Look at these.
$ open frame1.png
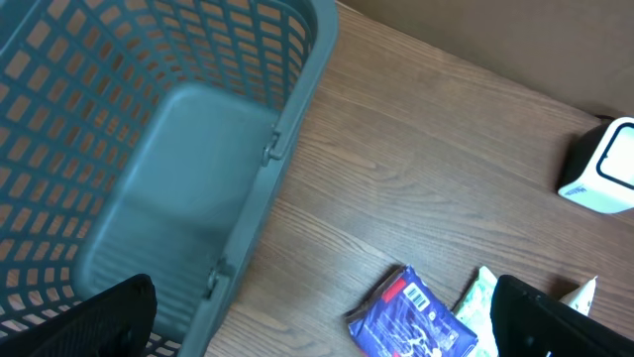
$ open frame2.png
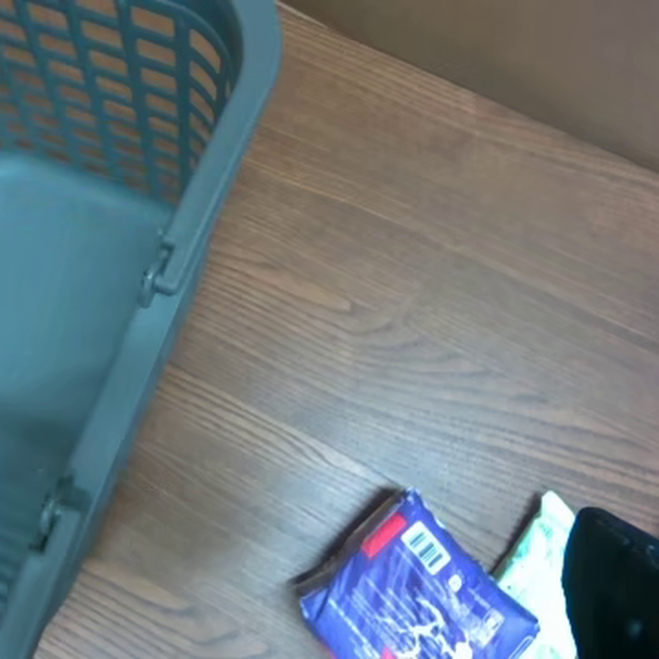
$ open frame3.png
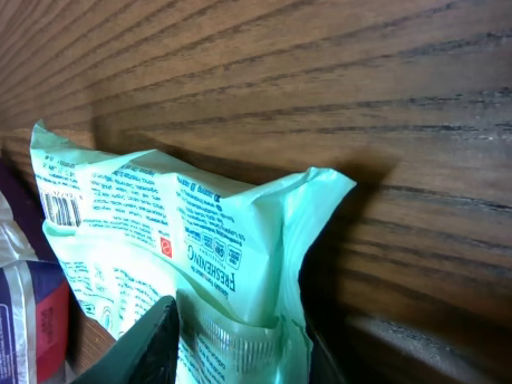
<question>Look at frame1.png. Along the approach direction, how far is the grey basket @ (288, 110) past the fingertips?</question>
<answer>About 16.9 cm.</answer>
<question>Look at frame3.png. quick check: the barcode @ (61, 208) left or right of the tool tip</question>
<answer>Left.</answer>
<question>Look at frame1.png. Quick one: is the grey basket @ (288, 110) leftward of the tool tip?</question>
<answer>Yes.</answer>
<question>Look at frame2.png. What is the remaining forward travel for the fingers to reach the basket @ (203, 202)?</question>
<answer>About 17.1 cm.</answer>
